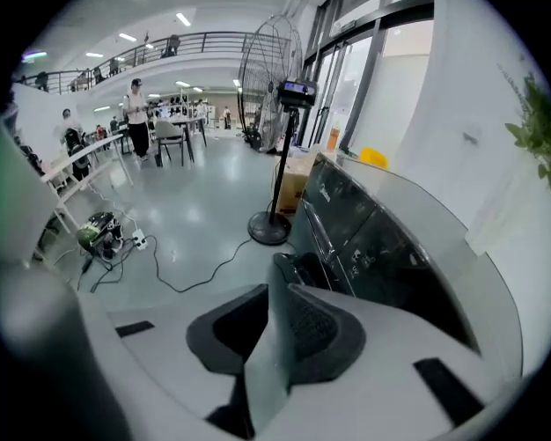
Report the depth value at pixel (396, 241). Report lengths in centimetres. Close to 8.9 cm.
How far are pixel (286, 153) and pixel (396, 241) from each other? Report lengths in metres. It's about 0.834 m.
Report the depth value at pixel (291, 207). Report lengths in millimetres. That's 1348 mm.
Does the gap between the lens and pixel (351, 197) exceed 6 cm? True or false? True
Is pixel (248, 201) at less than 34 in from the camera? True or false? False
